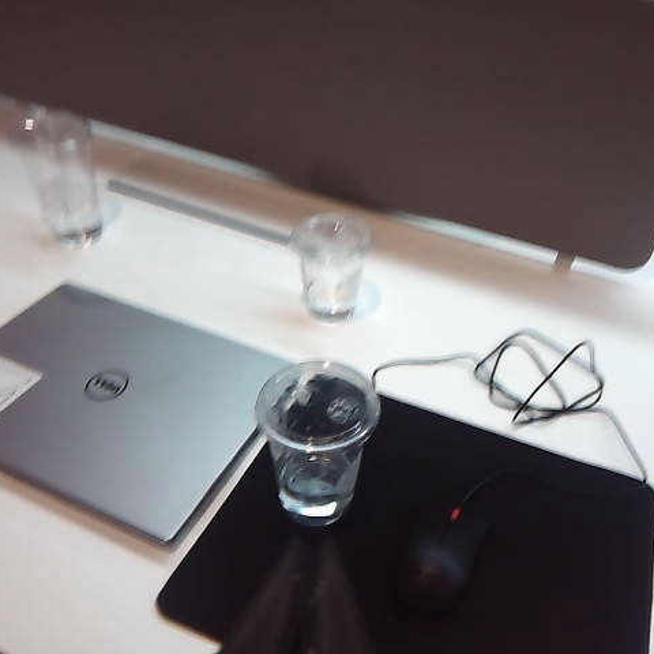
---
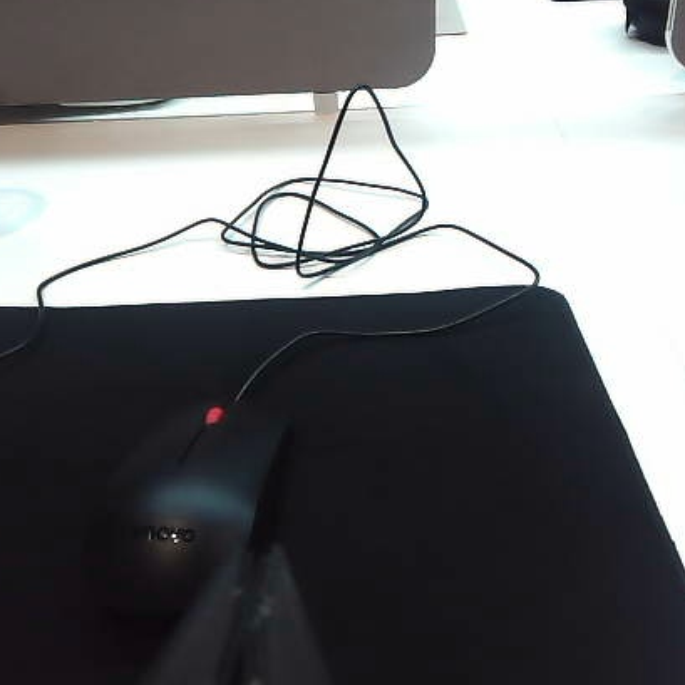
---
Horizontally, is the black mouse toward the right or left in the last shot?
left
